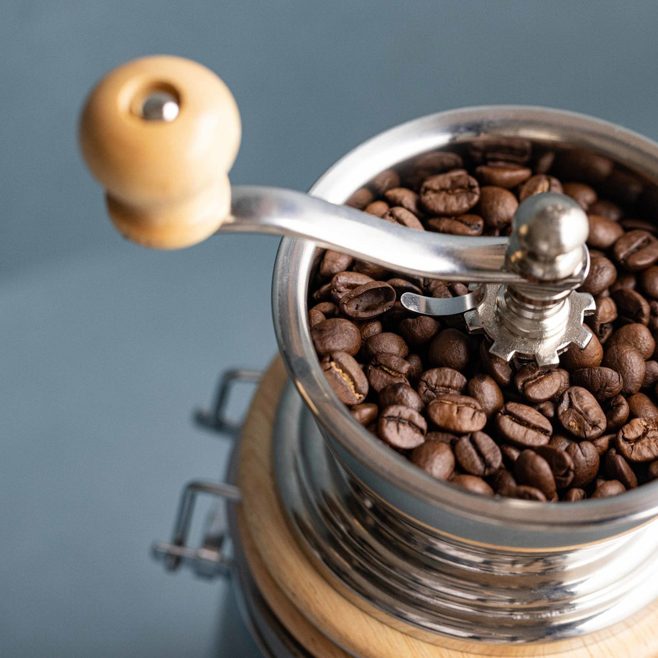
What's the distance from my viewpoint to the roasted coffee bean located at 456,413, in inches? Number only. 8.7
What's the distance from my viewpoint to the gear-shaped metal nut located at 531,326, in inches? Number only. 8.9
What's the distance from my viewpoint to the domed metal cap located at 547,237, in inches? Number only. 7.9
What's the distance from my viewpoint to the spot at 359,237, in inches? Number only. 8.0
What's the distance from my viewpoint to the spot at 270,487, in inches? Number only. 10.6
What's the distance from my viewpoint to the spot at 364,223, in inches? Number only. 8.1
